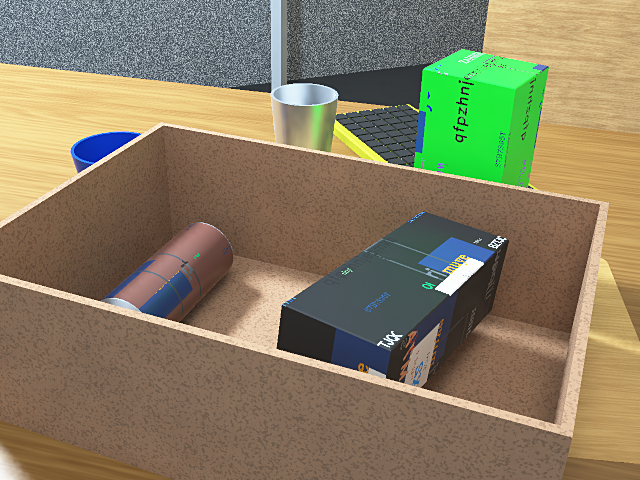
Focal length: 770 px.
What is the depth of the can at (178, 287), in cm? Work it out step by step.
Physical size: about 5.1 cm
Endpoints: (151, 256), (194, 305)
Apparent size = sqrt((194 - 151)^2 + (305 - 256)^2) = 65 px
Depth = focal length * physical size / apparent size = 770 * 5.1 / 65 = 60.4 cm
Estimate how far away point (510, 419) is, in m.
0.365
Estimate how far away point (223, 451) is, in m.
0.453
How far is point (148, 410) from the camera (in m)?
0.461
